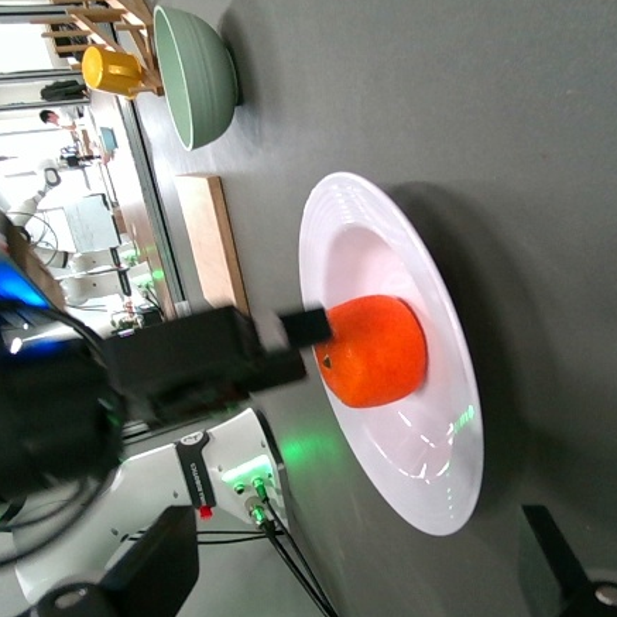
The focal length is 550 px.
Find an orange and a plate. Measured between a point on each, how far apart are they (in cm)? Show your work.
Orange: at (376, 353), depth ≈ 30.3 cm
Plate: at (420, 469), depth ≈ 33.1 cm
Difference in the image plane ≈ 7.6 cm
Depth difference = 33.1 - 30.3 = 2.8 cm
Straight-line distance = sqrt(difference in the image plane^2 + depth difference^2) = sqrt(7.6^2 + 2.8^2) = 8.1 cm
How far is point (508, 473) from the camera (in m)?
0.288
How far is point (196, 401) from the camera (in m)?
0.263
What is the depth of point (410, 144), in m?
0.293
